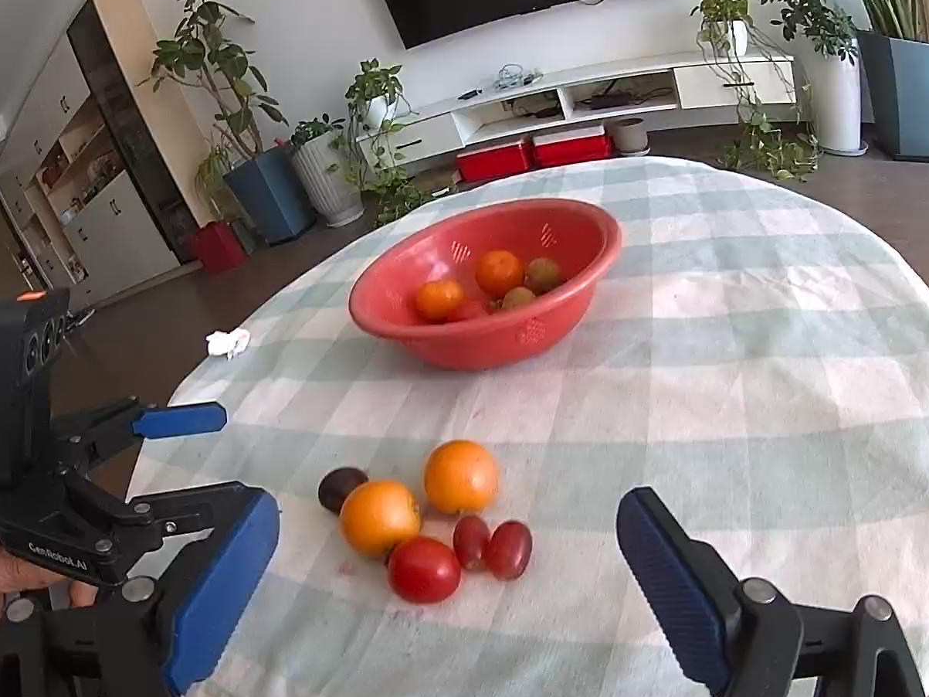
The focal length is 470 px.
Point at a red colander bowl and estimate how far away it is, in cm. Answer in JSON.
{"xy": [574, 232], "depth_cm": 34.7}
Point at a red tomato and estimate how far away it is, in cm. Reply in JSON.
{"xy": [471, 533], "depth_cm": 20.5}
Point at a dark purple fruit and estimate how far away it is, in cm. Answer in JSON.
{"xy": [337, 484], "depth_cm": 24.9}
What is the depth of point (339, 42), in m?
2.039
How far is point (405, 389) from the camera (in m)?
0.331
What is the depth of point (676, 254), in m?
0.343
